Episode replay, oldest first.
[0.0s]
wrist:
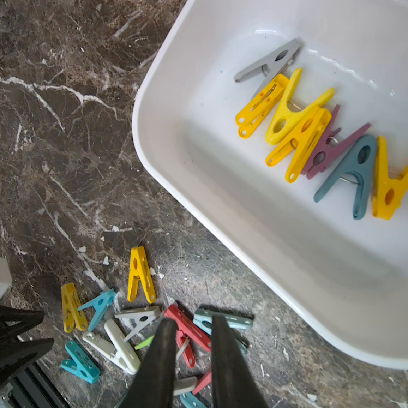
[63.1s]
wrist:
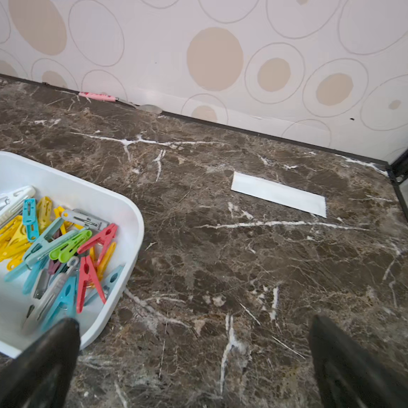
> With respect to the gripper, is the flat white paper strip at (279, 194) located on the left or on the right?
right
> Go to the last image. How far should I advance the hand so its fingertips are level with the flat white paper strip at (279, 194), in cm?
29.4 centimeters
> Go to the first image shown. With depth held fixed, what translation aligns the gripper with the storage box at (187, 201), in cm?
left: 0.5 centimeters, up: 0.8 centimeters
